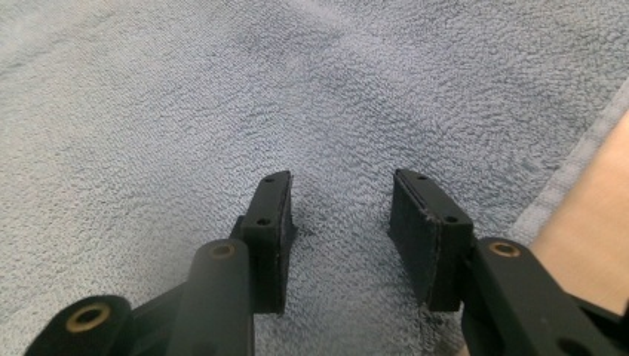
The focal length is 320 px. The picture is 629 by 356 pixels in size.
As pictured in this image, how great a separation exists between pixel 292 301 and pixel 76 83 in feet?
0.635

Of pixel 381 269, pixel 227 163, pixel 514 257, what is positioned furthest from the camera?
pixel 227 163

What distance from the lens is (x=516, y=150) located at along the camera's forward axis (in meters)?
0.123

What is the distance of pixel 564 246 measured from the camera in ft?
0.312

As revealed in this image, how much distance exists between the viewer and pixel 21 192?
0.164 m

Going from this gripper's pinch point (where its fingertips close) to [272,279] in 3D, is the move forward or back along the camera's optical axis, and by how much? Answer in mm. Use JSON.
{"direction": "back", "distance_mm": 35}

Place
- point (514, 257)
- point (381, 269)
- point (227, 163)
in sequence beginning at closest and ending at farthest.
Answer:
point (514, 257)
point (381, 269)
point (227, 163)

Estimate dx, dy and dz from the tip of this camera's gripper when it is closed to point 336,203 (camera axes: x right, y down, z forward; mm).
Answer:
(0, 4, 12)

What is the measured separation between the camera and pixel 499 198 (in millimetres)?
111

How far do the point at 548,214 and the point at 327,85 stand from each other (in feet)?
0.371

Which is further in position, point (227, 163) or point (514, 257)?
point (227, 163)

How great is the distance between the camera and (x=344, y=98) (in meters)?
0.164

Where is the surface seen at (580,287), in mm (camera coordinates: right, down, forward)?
(73, 30, 88)

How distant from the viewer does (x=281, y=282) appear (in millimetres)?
78

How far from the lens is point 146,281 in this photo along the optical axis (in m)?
0.118

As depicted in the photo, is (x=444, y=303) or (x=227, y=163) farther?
(x=227, y=163)

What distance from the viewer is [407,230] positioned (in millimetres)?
90

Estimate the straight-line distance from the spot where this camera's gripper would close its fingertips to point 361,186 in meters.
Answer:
0.019

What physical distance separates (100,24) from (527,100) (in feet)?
0.861

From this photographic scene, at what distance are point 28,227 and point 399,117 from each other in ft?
0.605

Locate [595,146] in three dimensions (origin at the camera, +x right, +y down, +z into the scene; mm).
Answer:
(109, -12, 124)

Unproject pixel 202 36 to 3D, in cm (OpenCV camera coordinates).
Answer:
(-6.9, -8.8, 19.9)

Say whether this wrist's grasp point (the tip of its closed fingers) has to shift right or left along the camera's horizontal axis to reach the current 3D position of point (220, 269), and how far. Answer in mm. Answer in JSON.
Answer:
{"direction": "left", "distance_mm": 28}

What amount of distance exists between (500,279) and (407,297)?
3.8 centimetres

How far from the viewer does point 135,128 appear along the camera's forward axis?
173 mm

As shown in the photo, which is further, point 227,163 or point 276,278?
point 227,163

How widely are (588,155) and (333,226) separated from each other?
0.096 m
